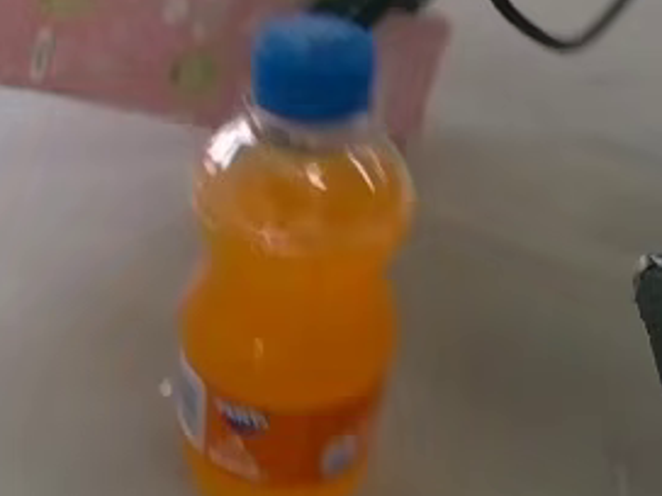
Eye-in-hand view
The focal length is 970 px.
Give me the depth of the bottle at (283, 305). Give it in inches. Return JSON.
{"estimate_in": 8.8}
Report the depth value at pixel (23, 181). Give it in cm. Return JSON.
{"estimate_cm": 39.5}
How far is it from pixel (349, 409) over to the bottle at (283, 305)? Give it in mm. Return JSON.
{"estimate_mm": 40}
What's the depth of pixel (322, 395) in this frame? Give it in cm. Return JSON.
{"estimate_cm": 24.0}
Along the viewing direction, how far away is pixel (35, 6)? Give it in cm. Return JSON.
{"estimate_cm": 33.4}
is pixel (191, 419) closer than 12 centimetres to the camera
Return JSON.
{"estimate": false}
